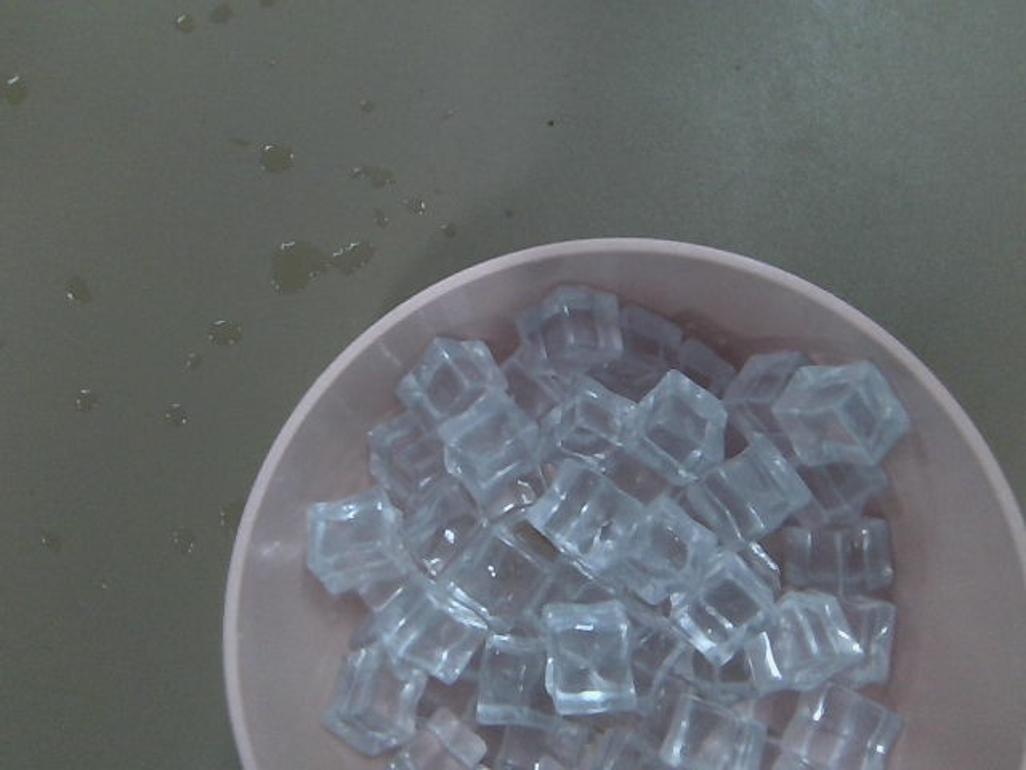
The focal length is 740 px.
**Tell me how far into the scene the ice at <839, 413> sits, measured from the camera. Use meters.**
0.191 meters

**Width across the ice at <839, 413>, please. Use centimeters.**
2.9 centimeters

